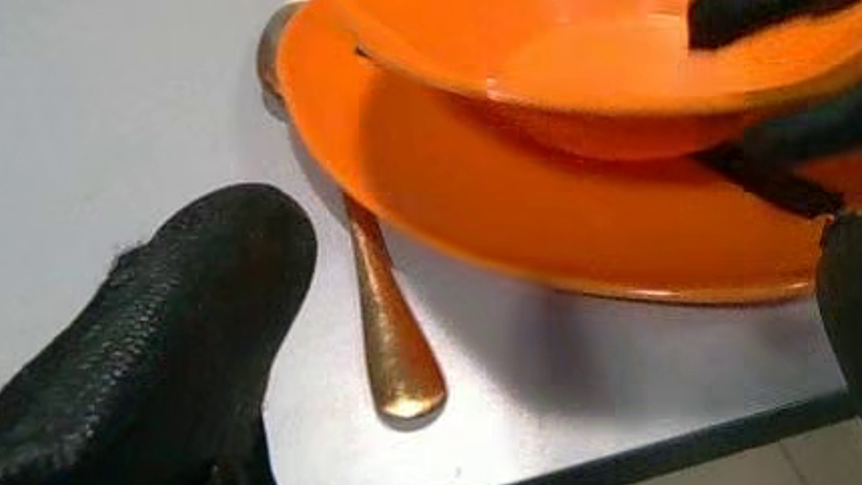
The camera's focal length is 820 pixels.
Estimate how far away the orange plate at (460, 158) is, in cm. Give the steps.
Actual size ≈ 16.2 cm
Edge pixels: (279, 79), (776, 298)
Size in pixels = √((776 − 279)² + (298 − 79)²) = 543 px
Distance from the camera = focal length × actual size / size in pixels = 820 × 16.2 / 543 = 24.5 cm
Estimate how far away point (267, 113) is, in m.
0.294
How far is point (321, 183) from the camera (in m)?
0.262
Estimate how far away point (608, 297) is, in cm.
20.9
